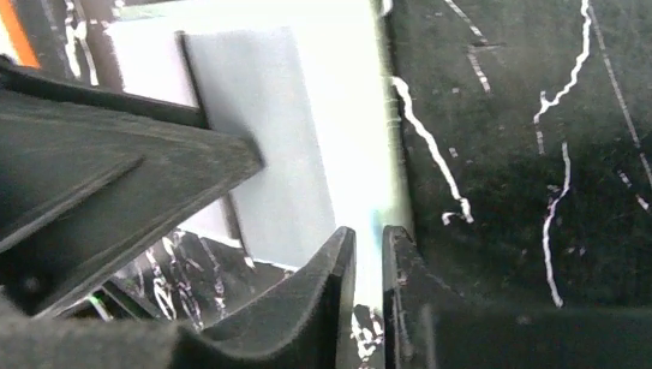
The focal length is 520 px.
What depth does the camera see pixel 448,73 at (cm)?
12.8 cm
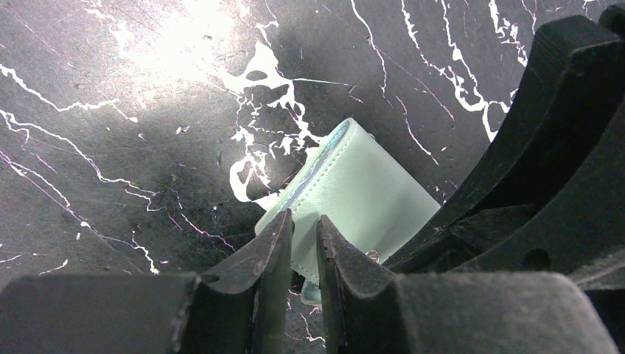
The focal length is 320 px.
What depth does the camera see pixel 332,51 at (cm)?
16.1 cm
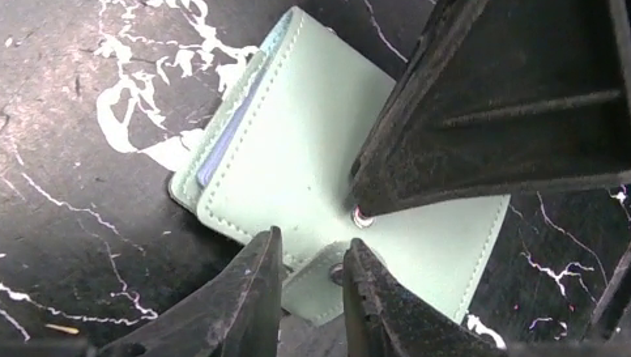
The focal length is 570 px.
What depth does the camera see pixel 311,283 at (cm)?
18.1 cm
